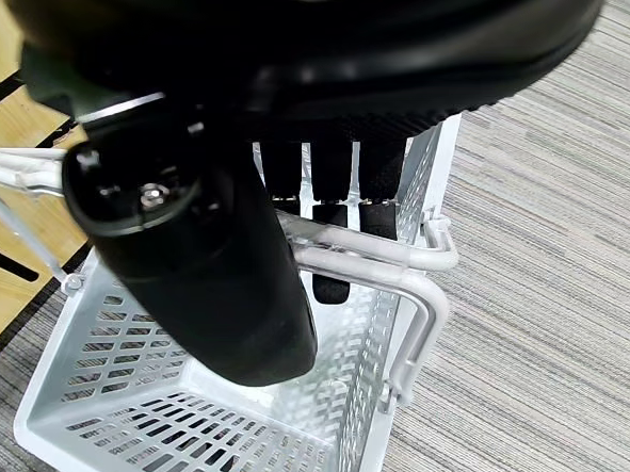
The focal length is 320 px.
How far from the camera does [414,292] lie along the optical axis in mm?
111

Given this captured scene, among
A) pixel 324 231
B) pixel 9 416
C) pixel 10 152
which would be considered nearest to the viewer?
pixel 324 231

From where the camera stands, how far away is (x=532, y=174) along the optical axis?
2.836 ft

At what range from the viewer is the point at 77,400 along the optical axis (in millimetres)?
287

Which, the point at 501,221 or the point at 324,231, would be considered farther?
the point at 501,221

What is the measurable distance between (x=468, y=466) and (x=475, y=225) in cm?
48.9

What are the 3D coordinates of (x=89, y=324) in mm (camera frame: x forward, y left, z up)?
(270, 194, -76)

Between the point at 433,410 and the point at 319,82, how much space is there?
2.133 feet

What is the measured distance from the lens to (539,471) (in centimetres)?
53.9

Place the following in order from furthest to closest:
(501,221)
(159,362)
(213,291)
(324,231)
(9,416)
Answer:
(501,221) > (9,416) > (159,362) > (324,231) > (213,291)

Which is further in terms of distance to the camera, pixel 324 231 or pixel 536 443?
pixel 536 443

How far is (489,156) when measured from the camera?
0.88 meters

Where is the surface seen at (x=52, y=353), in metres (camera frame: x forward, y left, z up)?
(0.262, 0.220, -0.098)

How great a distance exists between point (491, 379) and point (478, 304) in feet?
0.48

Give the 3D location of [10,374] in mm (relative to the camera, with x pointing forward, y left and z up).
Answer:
(528, 523, -238)

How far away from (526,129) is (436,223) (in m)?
1.01

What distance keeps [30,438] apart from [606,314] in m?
0.95

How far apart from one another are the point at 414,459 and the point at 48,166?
2.056ft

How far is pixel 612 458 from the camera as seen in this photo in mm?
555

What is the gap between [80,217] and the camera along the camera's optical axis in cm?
5.2

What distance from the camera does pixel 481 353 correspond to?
62.4cm

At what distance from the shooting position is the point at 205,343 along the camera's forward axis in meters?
0.07

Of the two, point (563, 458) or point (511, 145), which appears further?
point (511, 145)
